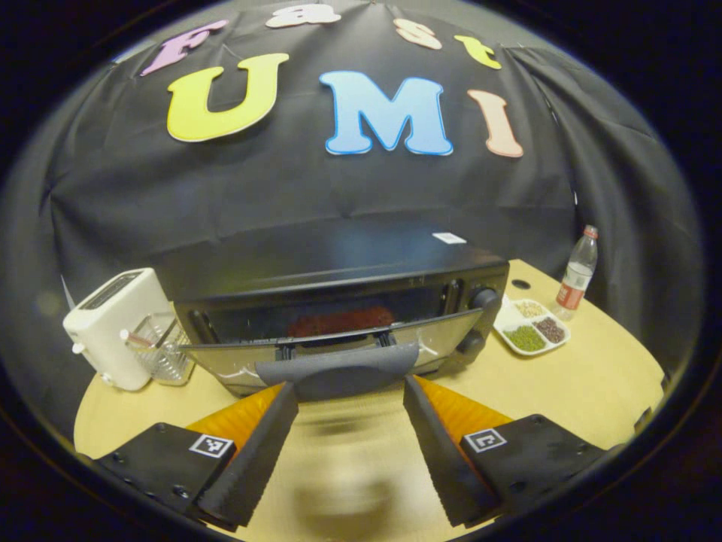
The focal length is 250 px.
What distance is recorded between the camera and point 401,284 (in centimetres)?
21.0

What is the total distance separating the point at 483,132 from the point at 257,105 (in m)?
0.701

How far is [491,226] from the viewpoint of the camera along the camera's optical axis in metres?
0.718

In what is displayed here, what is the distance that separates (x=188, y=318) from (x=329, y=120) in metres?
0.596

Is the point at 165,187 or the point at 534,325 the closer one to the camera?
the point at 534,325

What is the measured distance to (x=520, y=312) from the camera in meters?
0.404

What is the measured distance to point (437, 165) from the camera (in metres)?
0.614

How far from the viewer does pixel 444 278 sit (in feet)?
0.709

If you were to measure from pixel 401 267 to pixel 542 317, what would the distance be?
0.381 m

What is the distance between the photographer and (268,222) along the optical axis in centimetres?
56.4

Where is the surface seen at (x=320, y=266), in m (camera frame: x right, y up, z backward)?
(-0.041, 0.005, -0.237)

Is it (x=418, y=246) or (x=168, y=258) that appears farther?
(x=168, y=258)

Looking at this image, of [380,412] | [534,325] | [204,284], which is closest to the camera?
[204,284]

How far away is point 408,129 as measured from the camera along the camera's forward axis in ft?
1.831

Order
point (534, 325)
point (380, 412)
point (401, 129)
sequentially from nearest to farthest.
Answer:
point (380, 412)
point (534, 325)
point (401, 129)

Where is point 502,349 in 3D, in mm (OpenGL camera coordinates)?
(242, -148, -339)

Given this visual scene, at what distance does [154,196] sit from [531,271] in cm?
111.4

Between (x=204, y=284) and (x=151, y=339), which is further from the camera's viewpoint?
(x=151, y=339)

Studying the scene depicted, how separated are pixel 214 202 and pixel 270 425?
595 mm

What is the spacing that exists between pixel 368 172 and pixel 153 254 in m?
0.647

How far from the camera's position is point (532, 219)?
2.453 ft

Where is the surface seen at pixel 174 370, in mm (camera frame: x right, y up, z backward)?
(-306, -188, -278)

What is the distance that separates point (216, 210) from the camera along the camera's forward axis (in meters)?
0.511
